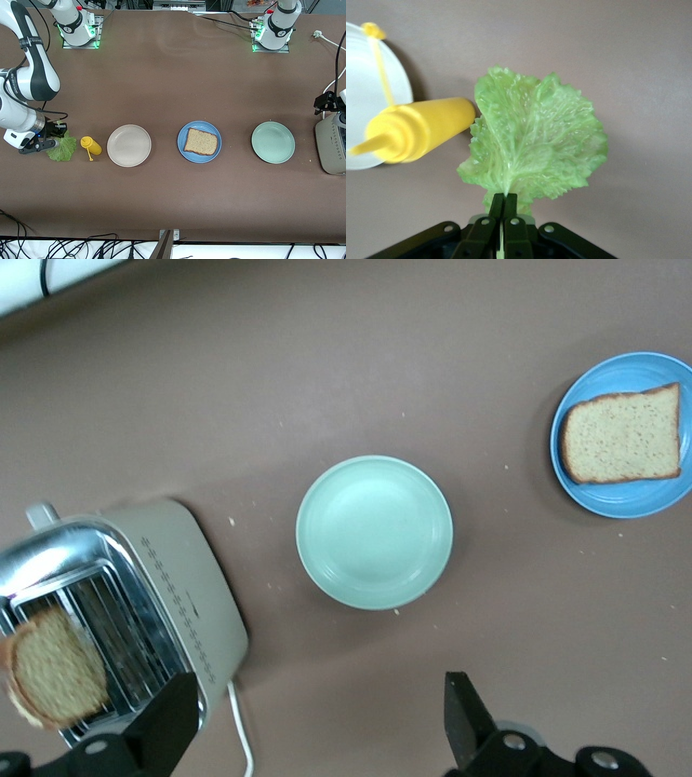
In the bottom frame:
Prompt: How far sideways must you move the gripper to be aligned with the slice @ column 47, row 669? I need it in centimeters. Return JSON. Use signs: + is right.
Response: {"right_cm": -26.7}

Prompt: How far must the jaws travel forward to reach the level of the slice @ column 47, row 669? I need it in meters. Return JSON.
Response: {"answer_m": 0.209}

